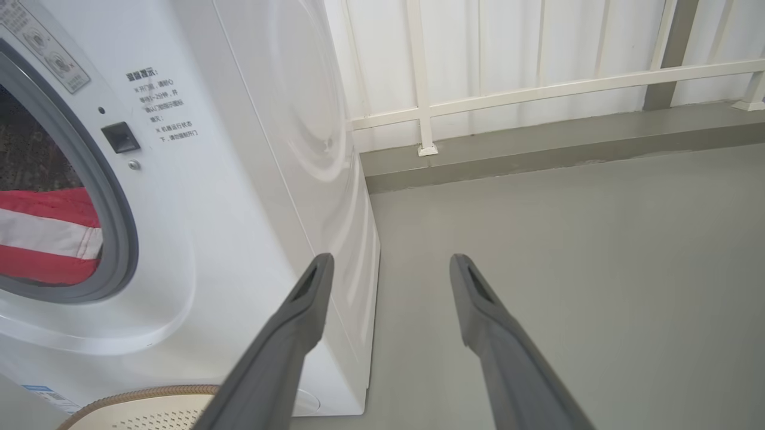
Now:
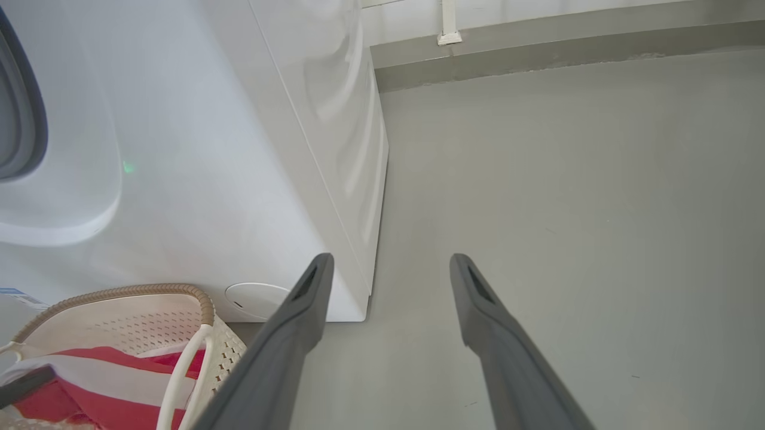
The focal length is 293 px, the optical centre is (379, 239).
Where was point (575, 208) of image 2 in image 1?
[539, 300]
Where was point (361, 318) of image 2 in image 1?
[359, 411]
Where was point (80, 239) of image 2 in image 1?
[132, 350]
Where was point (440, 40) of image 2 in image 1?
[420, 153]
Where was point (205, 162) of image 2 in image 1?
[253, 302]
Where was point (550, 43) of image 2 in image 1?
[509, 155]
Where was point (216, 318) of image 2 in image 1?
hidden
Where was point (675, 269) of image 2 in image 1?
[624, 353]
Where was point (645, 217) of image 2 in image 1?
[597, 306]
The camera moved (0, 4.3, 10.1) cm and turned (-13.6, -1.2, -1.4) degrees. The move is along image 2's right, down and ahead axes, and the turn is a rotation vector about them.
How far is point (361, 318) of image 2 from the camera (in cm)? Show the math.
In image 1: (359, 411)
Lens distortion: small
Without the rotation = (359, 411) rotated by (13.6, 1.2, 1.4) degrees = (364, 327)
Shift in y = 327 - 318 = 9 px, too small to triangulate
Depth: about 39.2 cm
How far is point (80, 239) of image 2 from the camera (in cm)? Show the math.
In image 1: (132, 350)
Lens distortion: too large to triangulate
Depth: about 29.8 cm
